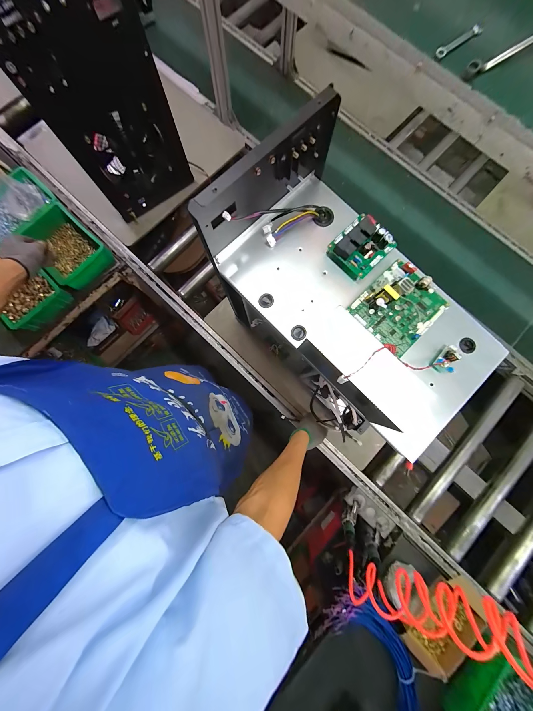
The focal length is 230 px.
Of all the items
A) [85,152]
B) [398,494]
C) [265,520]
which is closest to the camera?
[265,520]

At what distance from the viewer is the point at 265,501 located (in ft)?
1.214

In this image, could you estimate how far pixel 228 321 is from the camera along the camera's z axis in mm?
766

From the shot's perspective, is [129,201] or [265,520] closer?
[265,520]

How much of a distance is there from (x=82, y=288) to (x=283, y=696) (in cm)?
137.3

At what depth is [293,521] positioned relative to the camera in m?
1.145

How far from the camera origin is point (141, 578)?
6.55 inches

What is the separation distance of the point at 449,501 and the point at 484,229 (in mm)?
1254

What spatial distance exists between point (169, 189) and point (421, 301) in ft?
2.813

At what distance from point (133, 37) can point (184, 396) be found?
0.756 metres

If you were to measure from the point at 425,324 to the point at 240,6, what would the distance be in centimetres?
171.4

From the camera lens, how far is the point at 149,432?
25.8 centimetres

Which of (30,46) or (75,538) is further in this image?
(30,46)

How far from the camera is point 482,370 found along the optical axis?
421mm

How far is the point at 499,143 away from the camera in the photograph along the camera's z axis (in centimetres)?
46.5

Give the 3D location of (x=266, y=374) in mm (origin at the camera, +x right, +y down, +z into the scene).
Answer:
(-1, 64, 770)

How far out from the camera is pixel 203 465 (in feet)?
1.006

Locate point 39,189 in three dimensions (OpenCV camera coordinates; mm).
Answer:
(-737, -538, 744)

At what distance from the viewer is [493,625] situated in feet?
1.115

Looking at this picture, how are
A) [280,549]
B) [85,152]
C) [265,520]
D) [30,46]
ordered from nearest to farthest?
[280,549] → [265,520] → [30,46] → [85,152]

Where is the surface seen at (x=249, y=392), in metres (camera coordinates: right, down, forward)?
(-0.104, 0.219, 1.372)

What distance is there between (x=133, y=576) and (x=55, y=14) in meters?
0.837

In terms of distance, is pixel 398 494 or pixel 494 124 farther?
pixel 398 494
